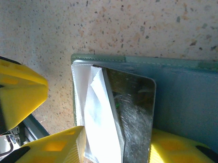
**How far are the fingers' ends from the card holder at (184, 84) in inches? Round it.**
~2 in.

**On the wrist camera, does the arm need to shift up or down to be pointed dead at the black credit card at (133, 102)?**
Up.

**What's the distance from my viewpoint to the black credit card at (133, 102) in inches? Round it.**
~3 in.

**Say whether the black credit card at (133, 102) is left of the gripper. Reply YES or NO.**
NO.

